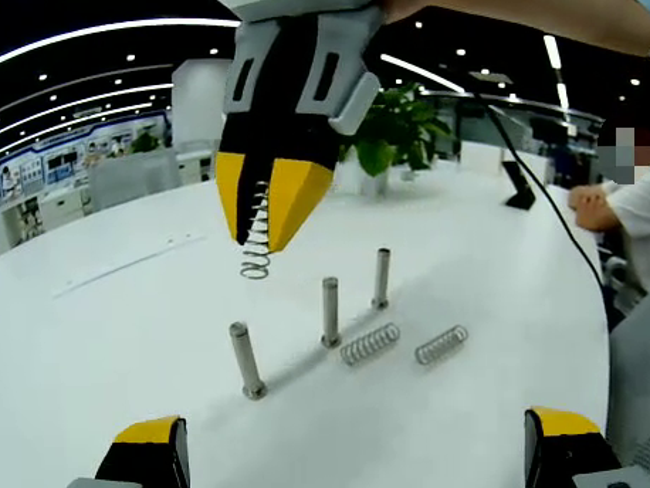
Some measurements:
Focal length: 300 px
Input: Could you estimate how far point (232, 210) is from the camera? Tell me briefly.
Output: Around 15.4 cm.
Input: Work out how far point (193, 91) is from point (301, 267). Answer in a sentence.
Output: The distance is about 541.8 cm.
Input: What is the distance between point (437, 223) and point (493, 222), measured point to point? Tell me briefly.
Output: 14.4 cm
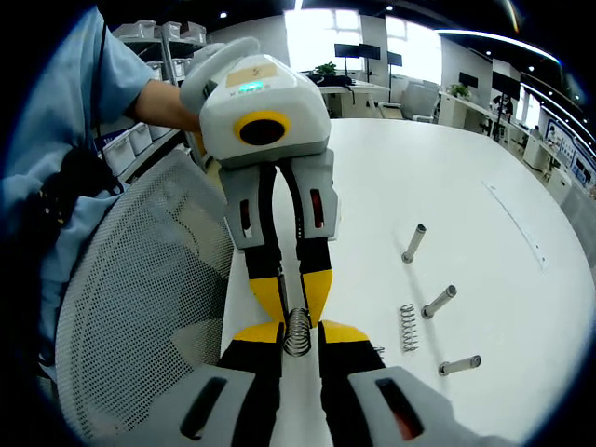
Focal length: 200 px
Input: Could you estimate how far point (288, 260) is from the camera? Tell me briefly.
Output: Around 25.5 cm.
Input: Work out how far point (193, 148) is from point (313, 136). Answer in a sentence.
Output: The distance is about 220.8 cm.
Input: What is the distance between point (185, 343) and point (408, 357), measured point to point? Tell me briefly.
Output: 26.4 cm
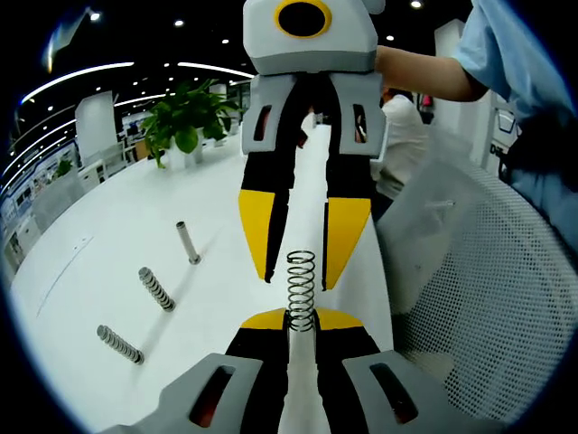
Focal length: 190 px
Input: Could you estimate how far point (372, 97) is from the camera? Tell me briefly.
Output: Around 8.9 cm.
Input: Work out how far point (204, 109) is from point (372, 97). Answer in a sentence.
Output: The distance is about 56.9 cm.
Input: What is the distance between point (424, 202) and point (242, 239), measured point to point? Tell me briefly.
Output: 26.0 cm
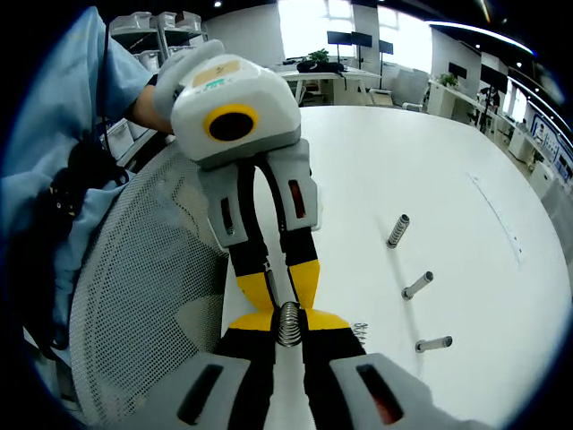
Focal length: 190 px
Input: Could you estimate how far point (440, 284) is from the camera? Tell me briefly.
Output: Around 19.4 cm.
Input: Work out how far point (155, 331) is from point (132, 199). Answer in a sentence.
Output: The distance is about 17.6 cm.
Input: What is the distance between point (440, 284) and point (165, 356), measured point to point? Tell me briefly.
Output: 38.0 cm
